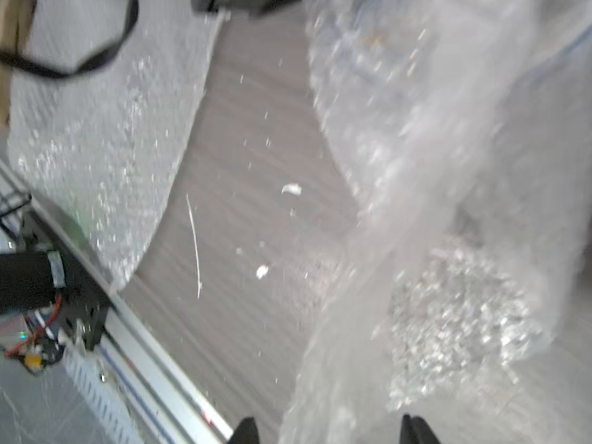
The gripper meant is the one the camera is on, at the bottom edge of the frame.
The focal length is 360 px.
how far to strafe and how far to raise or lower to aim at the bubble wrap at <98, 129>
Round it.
Left by 25 cm; up by 0 cm
